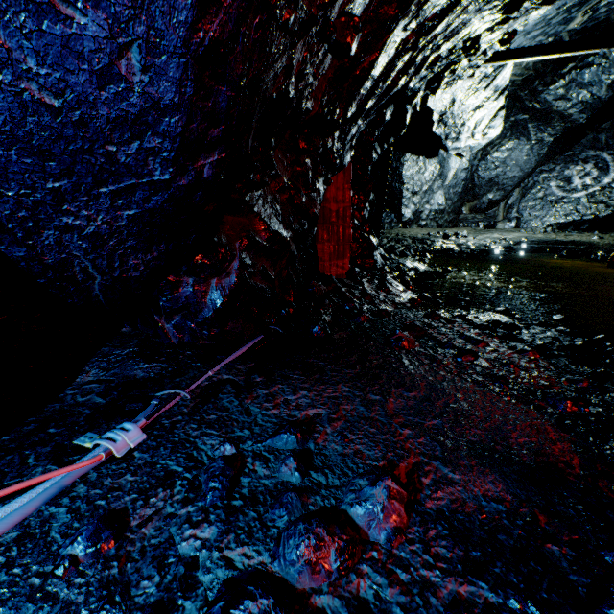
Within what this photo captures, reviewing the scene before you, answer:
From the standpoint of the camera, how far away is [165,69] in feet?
4.30

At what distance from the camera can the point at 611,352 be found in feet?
9.78

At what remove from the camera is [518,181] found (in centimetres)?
1277

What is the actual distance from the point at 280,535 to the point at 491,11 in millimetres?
4878

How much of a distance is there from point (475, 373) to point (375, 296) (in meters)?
2.20

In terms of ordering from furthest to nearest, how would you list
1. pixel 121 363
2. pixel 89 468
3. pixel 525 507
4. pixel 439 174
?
pixel 439 174 > pixel 121 363 > pixel 89 468 > pixel 525 507

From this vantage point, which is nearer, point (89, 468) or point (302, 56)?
point (89, 468)

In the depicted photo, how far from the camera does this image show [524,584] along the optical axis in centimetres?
112

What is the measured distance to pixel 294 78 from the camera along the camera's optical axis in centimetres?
206

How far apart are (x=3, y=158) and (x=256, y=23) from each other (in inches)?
52.8

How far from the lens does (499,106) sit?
336 inches

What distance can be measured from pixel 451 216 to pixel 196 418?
14.0m

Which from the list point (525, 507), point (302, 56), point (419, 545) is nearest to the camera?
point (419, 545)

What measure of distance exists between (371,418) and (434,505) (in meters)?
0.64

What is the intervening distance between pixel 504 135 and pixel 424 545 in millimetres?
15145

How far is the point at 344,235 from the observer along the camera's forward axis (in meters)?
5.01

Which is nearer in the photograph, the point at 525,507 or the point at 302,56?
the point at 525,507

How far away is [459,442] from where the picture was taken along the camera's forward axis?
5.87ft

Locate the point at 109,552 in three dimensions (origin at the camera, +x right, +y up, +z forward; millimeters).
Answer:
(-813, -1011, 1266)

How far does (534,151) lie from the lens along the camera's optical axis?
11914mm

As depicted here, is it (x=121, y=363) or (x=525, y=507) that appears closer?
(x=525, y=507)

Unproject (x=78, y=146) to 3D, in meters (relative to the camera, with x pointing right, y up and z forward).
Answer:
(-1.12, 0.79, 1.50)

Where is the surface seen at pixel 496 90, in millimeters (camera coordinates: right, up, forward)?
(4677, 5340, 7578)
